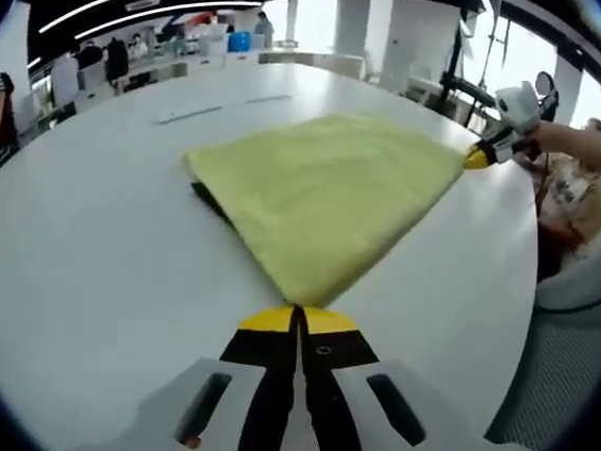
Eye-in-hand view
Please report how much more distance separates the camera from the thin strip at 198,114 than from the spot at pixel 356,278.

~207 mm

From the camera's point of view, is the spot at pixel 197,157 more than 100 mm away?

Yes

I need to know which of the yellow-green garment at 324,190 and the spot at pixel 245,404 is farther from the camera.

The yellow-green garment at 324,190

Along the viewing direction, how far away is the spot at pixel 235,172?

~222 mm

